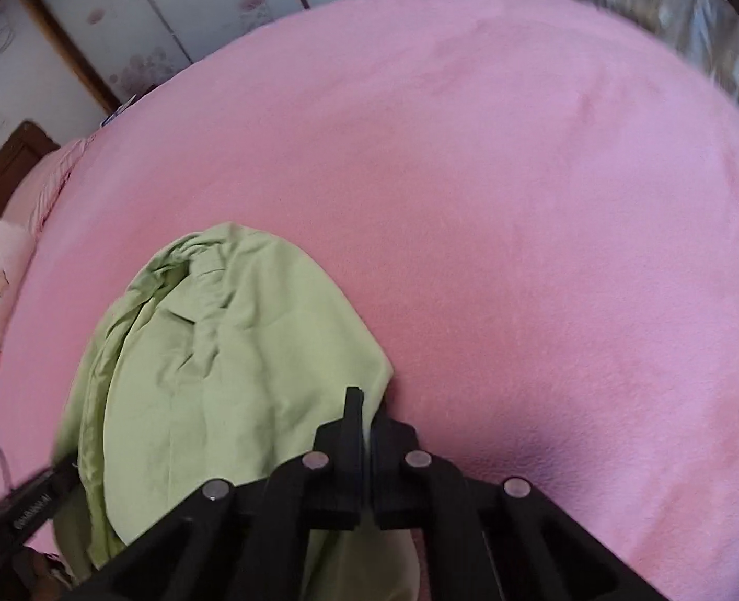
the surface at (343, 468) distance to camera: 7.7 centimeters
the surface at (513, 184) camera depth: 16.4 centimeters
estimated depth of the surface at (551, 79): 21.1 centimeters
